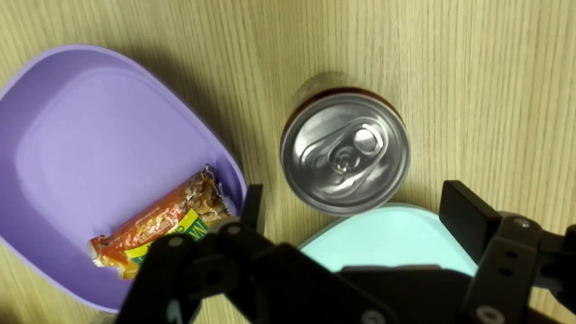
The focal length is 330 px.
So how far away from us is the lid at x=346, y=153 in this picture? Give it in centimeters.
13.9
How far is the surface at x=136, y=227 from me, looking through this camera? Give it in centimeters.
24.2
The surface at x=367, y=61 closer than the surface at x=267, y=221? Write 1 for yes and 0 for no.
1
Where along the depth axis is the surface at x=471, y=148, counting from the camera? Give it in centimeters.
24.0
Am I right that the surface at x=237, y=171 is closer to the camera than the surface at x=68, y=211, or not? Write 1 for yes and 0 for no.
1
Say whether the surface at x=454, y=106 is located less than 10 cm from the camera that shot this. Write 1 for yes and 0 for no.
0
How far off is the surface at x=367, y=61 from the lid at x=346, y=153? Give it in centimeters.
11.1
